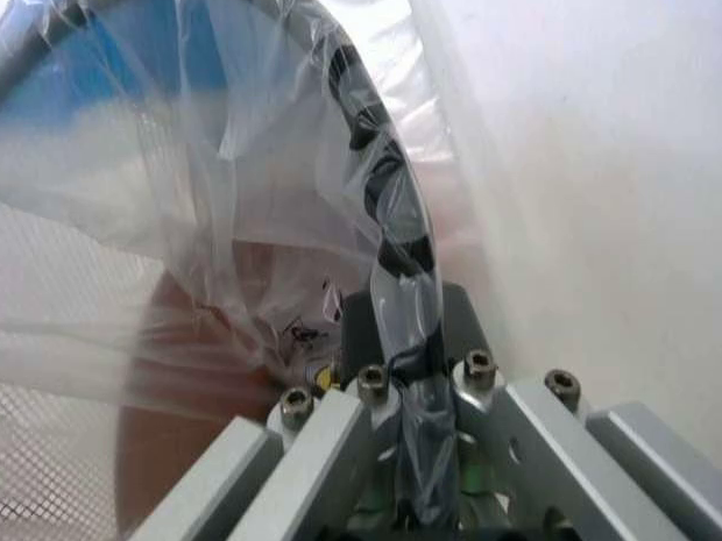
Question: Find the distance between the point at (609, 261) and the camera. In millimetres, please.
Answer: 334 mm.

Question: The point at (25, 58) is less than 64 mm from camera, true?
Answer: No.

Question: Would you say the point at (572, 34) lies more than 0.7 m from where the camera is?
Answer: No.

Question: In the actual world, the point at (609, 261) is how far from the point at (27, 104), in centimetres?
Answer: 40.0 cm.

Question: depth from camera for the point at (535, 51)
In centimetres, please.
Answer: 30.6 cm.

